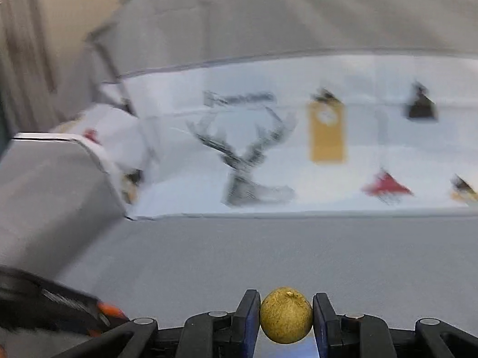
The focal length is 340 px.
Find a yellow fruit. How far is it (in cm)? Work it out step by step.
Position in the image: (286, 315)
Endpoints: (286, 286), (286, 344)
Size in pixels = 344 - 286 = 58 px
Real size: about 2.3 cm
Depth = focal length * real size / size in pixels = 340 * 2.3 / 58 = 13.5 cm
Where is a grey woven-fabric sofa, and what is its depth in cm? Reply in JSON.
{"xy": [450, 279], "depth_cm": 38.4}
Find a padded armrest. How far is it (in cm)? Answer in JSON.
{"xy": [49, 184], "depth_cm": 41.0}
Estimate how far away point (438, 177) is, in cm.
55.1
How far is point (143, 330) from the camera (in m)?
0.09
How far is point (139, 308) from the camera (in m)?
0.40
